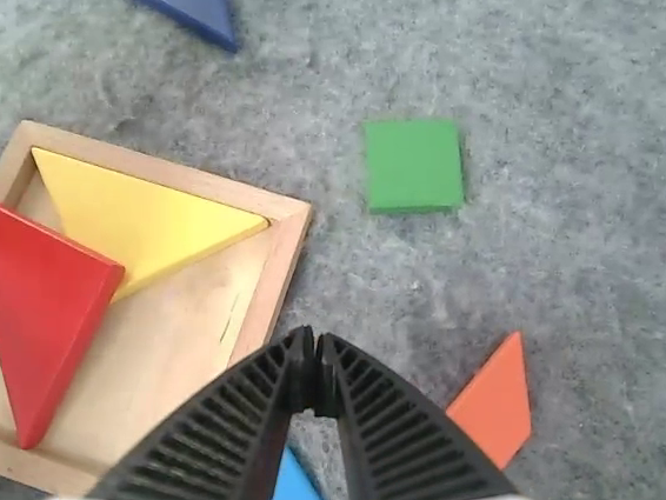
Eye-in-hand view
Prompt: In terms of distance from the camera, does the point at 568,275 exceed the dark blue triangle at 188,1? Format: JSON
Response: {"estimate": false}

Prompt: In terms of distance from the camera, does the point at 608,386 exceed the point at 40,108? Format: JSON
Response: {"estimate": false}

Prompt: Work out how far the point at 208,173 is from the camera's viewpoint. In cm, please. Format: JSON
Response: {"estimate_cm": 21}

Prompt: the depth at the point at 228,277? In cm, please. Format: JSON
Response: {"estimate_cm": 20}

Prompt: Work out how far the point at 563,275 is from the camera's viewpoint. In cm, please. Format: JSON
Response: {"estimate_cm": 20}

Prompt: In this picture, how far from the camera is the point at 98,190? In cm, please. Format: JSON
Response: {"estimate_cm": 21}

